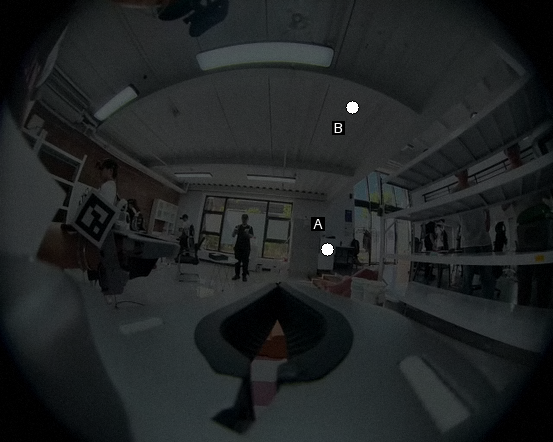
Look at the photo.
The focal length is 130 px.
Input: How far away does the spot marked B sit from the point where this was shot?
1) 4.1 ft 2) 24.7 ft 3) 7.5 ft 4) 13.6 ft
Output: 1
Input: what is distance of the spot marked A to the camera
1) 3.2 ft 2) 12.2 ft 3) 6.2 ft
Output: 2
